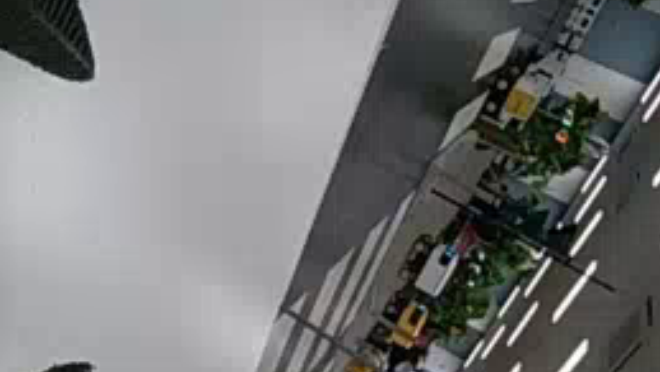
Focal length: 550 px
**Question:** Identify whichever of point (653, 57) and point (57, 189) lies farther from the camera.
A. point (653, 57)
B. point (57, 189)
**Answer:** A

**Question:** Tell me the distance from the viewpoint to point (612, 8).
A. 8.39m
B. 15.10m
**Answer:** A

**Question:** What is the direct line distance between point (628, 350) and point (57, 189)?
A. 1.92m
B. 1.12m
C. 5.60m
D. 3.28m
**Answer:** C

